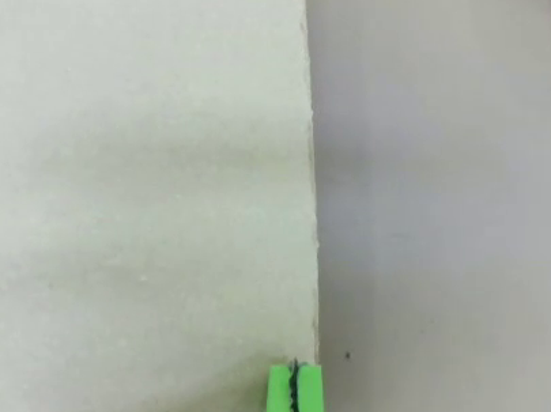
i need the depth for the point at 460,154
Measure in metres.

around 0.212 metres

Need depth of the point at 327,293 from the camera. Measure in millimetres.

around 211 millimetres

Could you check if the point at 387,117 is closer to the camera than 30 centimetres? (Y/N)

Y

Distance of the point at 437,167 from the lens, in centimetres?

around 21.2 centimetres

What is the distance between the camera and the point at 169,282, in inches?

around 4.9 inches

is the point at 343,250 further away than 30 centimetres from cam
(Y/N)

N

